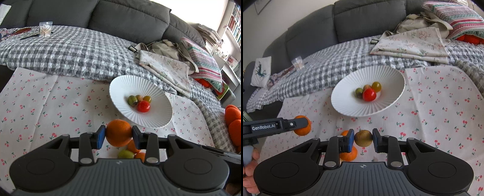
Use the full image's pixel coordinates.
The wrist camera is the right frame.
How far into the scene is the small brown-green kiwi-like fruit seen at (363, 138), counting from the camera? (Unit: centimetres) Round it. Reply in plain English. 12 centimeters, roughly.
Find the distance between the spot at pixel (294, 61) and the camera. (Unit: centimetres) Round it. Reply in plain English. The camera is 57 centimeters from the spot at pixel (294, 61).
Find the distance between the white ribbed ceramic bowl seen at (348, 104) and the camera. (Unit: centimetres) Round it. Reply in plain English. Around 31 centimeters.
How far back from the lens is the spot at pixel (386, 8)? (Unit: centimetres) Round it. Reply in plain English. I'd say 58 centimeters.
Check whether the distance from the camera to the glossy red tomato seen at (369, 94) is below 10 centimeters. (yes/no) No
